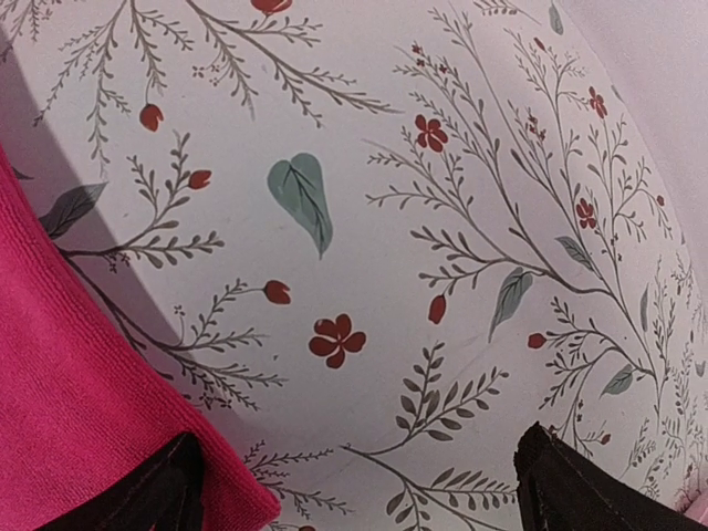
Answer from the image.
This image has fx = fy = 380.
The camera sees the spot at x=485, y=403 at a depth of 0.130 meters.
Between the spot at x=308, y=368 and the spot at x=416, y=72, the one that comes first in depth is the spot at x=308, y=368.
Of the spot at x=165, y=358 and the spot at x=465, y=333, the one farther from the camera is the spot at x=465, y=333.
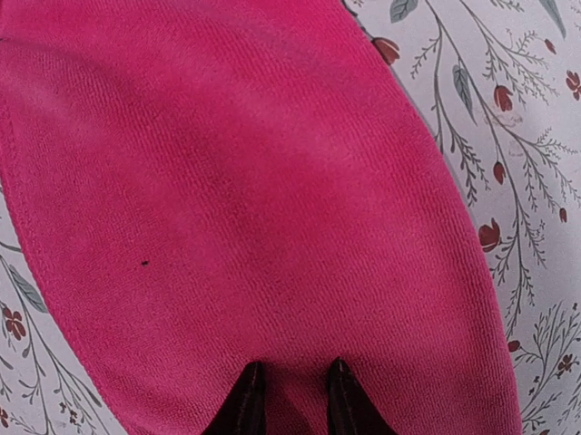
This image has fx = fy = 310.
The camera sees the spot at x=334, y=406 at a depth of 0.079 meters.
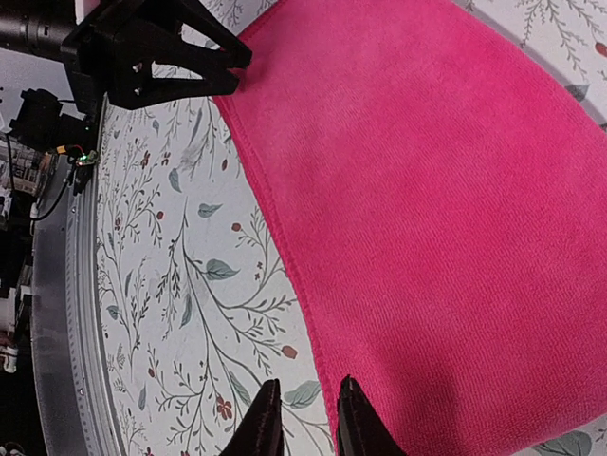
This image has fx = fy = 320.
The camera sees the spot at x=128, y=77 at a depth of 0.163 meters.
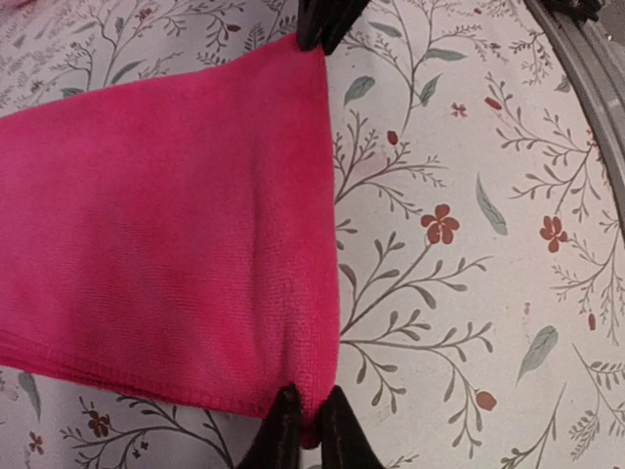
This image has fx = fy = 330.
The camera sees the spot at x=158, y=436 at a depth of 0.110 meters.
